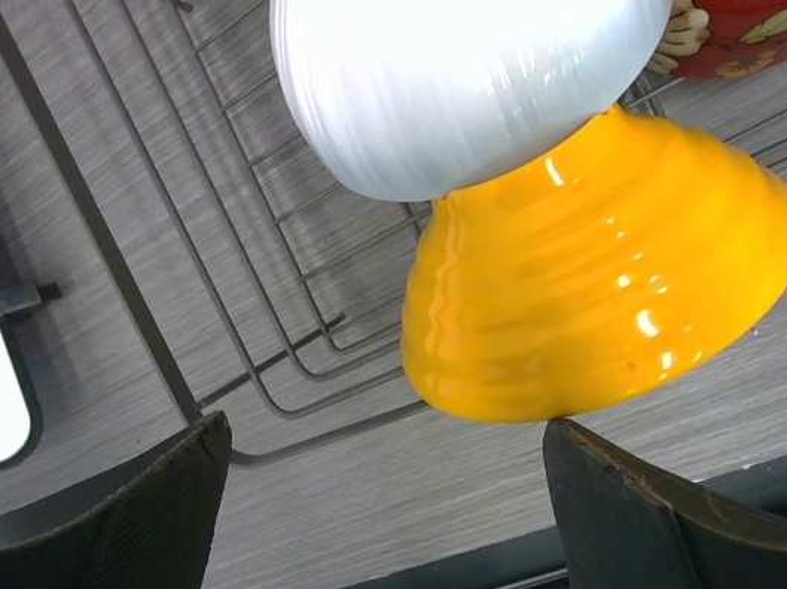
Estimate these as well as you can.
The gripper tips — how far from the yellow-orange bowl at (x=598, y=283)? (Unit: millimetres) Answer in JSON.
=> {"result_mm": 62}
